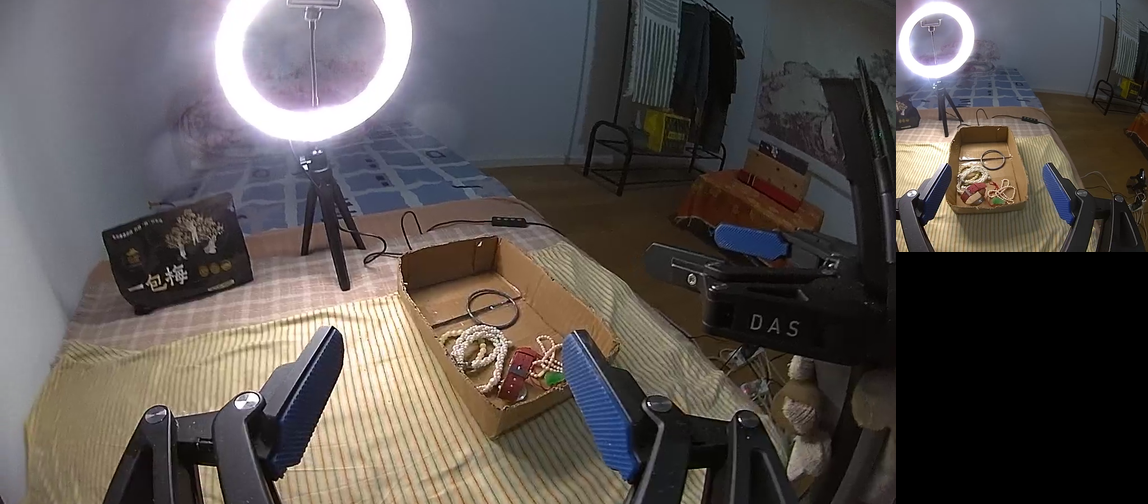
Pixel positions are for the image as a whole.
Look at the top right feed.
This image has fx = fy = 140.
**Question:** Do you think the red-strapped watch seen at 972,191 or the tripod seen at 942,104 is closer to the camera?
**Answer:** The red-strapped watch.

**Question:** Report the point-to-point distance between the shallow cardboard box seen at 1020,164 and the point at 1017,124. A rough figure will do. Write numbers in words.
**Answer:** Two hundred sixty-two millimetres.

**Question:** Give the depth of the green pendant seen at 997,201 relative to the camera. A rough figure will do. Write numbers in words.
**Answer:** Two hundred eighty-nine millimetres.

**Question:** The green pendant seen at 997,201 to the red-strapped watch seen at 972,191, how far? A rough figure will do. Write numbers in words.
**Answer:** Seventy-two millimetres.

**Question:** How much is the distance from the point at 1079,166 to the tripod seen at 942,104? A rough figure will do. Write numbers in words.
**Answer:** Eight hundred seventy millimetres.

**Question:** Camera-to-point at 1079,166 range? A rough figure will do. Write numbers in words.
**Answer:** Eight hundred seventy-six millimetres.

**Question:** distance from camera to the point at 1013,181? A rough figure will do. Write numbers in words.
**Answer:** Three hundred forty-eight millimetres.

